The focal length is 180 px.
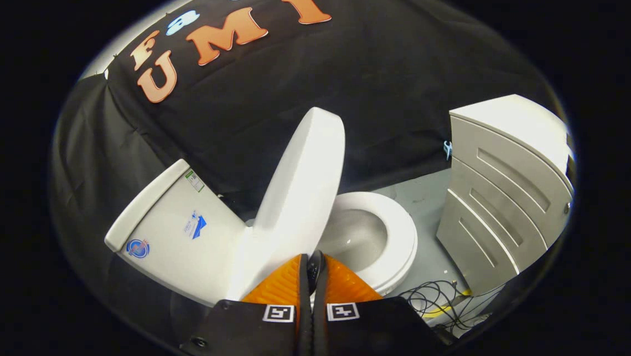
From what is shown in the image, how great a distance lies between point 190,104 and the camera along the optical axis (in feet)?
2.66

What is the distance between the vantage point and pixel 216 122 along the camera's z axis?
3.018ft

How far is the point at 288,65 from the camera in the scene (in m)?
0.74

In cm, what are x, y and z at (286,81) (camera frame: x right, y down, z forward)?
(-14.6, -58.1, 80.0)

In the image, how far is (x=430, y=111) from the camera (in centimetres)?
86.2

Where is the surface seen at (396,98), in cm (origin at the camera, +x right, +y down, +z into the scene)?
(46.0, -51.8, 84.1)

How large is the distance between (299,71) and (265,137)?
1.604 ft

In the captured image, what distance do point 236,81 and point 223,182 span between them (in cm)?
85.1

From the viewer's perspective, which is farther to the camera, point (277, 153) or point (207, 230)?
point (277, 153)

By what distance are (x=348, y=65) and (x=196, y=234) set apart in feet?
3.47

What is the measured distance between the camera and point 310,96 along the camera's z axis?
859 millimetres

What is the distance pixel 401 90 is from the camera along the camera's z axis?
806 mm

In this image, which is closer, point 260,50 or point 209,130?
point 260,50

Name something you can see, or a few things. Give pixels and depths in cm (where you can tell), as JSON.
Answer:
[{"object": "seat ring", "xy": [394, 237]}, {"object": "bowl", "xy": [356, 237]}, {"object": "white toilet lid", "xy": [298, 198]}, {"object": "tank", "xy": [173, 243], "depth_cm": 29.8}]

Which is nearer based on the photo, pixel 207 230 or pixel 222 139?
pixel 207 230

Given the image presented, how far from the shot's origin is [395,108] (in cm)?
87.7

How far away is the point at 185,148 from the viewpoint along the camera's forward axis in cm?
102.4

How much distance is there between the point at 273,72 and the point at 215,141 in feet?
2.02
